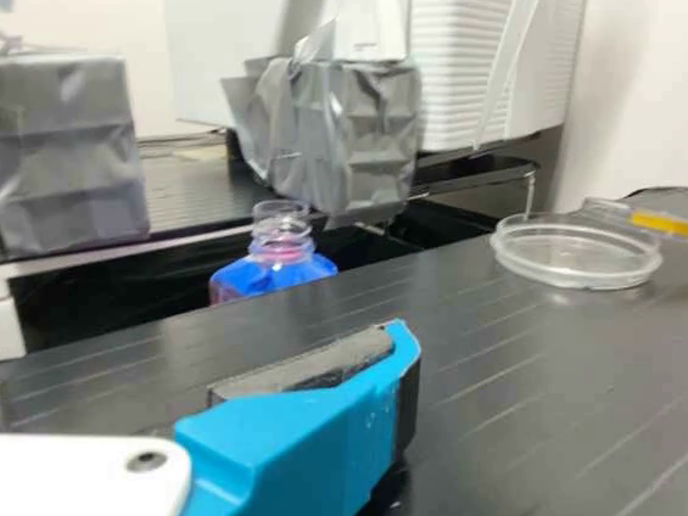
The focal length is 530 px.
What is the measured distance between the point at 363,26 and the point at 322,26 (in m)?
0.060

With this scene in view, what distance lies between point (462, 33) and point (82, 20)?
0.770 meters

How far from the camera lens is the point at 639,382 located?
204 mm

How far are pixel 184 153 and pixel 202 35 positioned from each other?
158mm

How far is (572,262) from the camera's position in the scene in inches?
12.80

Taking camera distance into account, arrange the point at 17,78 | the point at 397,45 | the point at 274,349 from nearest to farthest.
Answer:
1. the point at 274,349
2. the point at 17,78
3. the point at 397,45

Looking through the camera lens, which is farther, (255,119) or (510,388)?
(255,119)

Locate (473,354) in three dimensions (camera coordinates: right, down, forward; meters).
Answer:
(0.054, 0.041, 0.222)

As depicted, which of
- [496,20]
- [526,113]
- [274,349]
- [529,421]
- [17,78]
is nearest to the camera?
[529,421]

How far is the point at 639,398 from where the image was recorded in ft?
0.636

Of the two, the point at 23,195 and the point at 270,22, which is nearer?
the point at 23,195

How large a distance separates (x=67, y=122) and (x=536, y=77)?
1.495 ft

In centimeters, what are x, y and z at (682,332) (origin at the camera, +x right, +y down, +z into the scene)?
(15.3, 3.4, 24.4)

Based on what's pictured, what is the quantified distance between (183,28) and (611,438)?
62.0 cm

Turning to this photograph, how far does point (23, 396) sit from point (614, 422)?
0.677 ft

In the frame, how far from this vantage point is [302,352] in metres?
0.224

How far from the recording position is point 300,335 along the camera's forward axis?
0.237 m

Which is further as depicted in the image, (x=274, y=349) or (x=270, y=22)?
(x=270, y=22)

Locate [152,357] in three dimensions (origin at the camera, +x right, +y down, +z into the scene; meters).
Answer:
(-0.078, 0.041, 0.218)

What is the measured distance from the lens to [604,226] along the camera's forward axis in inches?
14.17

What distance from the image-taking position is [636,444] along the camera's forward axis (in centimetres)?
17.0

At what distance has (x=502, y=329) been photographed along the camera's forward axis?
0.803 ft

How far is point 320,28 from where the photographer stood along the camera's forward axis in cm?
45.8
